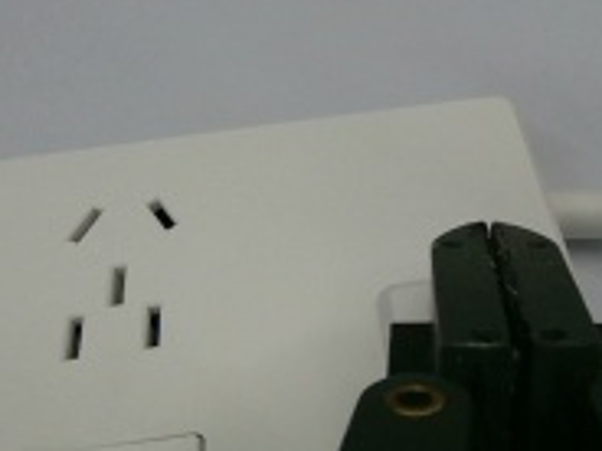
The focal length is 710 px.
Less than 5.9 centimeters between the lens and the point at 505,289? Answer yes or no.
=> no
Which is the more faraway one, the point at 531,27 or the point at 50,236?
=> the point at 531,27
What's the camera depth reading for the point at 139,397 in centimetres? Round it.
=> about 11 centimeters
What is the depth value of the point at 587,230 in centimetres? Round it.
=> about 14 centimeters
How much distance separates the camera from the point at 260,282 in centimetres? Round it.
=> about 12 centimeters
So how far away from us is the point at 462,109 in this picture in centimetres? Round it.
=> about 14 centimeters
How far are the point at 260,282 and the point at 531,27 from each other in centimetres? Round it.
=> about 12 centimeters
